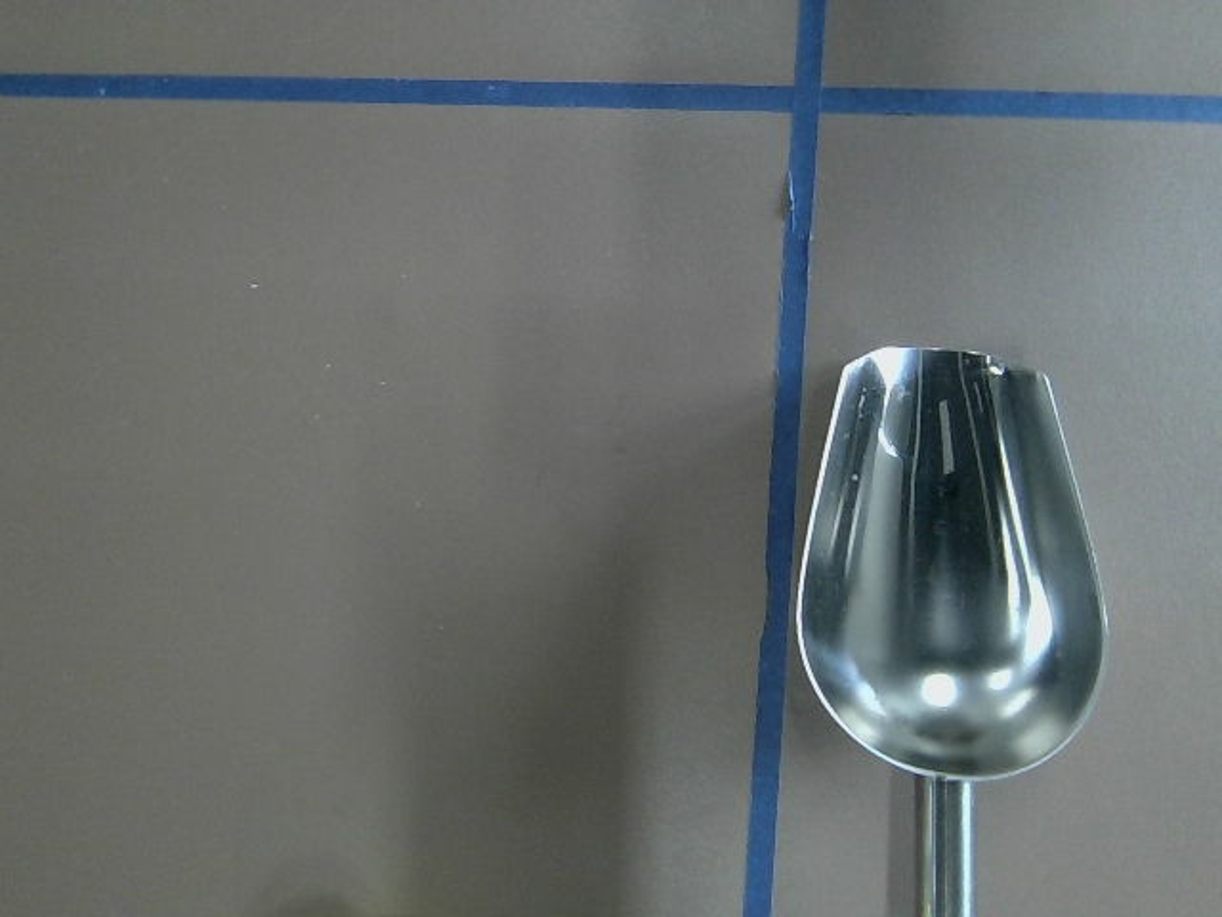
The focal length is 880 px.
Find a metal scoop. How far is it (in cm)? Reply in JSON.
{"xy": [949, 572], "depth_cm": 30.9}
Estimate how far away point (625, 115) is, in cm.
34.4
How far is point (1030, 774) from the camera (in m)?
0.322
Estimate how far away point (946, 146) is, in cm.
33.3
